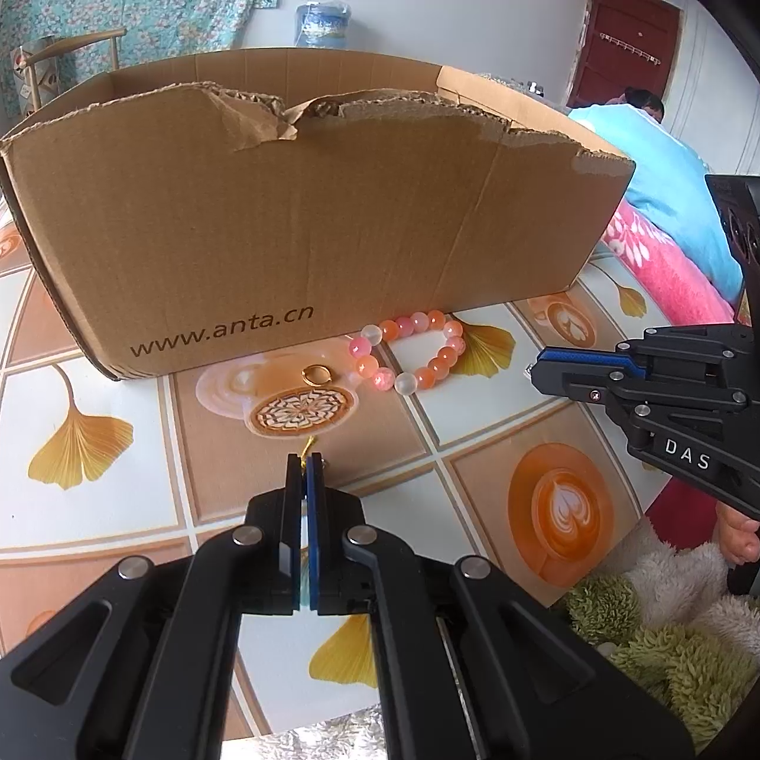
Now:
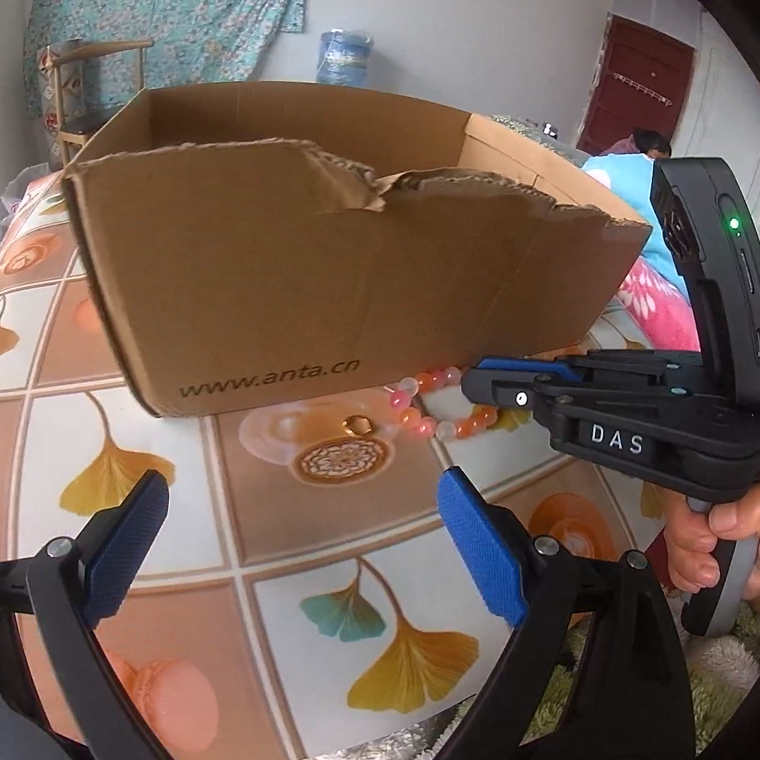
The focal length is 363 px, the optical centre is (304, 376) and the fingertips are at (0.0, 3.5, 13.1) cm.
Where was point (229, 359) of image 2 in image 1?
[173, 313]
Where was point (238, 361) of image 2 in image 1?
[183, 314]
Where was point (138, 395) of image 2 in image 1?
[93, 358]
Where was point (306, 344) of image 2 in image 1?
[251, 293]
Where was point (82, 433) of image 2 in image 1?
[49, 403]
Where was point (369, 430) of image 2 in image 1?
[329, 379]
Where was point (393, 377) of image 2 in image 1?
[356, 325]
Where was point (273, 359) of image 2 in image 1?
[219, 310]
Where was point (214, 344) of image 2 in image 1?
[151, 299]
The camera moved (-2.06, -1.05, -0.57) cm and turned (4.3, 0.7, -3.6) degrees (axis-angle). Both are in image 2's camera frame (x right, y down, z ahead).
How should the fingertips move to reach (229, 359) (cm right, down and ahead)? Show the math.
Match in image 1: (173, 313)
Lens distortion: too large to triangulate
Estimated depth ≈ 13.1 cm
Right of the camera = (x − centre x) × depth / focal length = (229 − 304) × 13.1 / 363 = -2.7 cm
Down from the camera = (y − centre y) × depth / focal length = (359 − 376) × 13.1 / 363 = -0.6 cm
Offset = (right, down, depth) − fingertips = (-2.7, -0.6, 13.1) − (0.0, 3.5, 13.1) = (-2.7, -4.1, 0.0) cm
Is that point where the fingertips would close? no
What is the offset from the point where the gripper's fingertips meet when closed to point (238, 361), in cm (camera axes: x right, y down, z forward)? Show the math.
Match in image 1: (183, 314)
Lens distortion: too large to triangulate
Estimated depth ≈ 13.4 cm
Right of the camera = (x − centre x) × depth / focal length = (238 − 304) × 13.4 / 363 = -2.4 cm
Down from the camera = (y − centre y) × depth / focal length = (361 − 376) × 13.4 / 363 = -0.6 cm
Offset = (right, down, depth) − fingertips = (-2.4, -0.6, 13.4) − (0.0, 3.5, 13.1) = (-2.4, -4.1, 0.3) cm
Is that point where the fingertips would close? no
